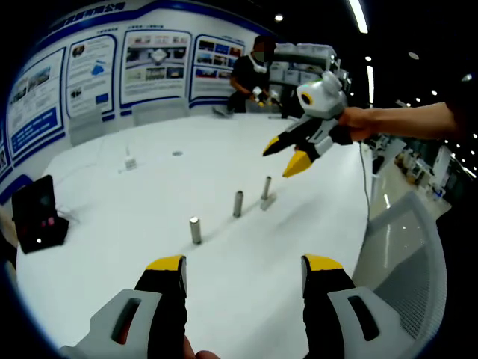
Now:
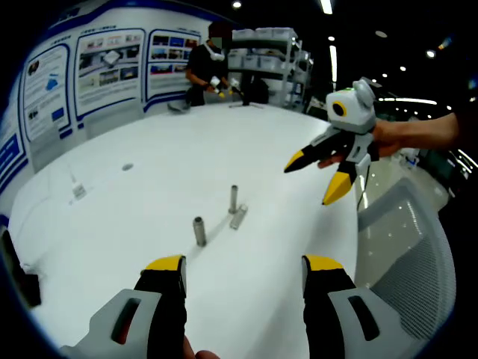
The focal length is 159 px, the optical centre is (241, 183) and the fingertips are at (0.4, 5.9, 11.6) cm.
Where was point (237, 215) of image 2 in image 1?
[267, 201]
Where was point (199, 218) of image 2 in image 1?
[241, 192]
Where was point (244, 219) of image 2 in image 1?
[272, 205]
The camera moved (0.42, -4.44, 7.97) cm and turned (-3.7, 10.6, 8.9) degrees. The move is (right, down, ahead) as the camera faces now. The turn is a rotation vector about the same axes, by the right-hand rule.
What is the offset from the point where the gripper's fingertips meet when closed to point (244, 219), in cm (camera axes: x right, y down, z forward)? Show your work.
Match in image 1: (272, 205)
Lens distortion: small
Corrected for the turn = (272, 205) rotated by (3.7, -10.6, -8.9) degrees = (244, 192)
Parallax in y = 192 - 219 = -27 px
Pixels from centre = 192 - 183 = 9 px
Depth = (focal length * move down - pixels from centre * move ahead) / parallax = (159 * (-4.44) - 9 * 7.97) / (-27) = (-705.96 - 71.73) / (-27) = -777.69 / (-27) = 28.8 cm
Right of the camera: about 0.5 cm
Down from the camera: about 6.7 cm
From the fingertips = (right, down, depth) - fingertips = (0.5, 6.7, 28.8) - (0.4, 5.9, 11.6) = (0.1, 0.8, 17.2) cm
Would closing now pinch that exact spot? no
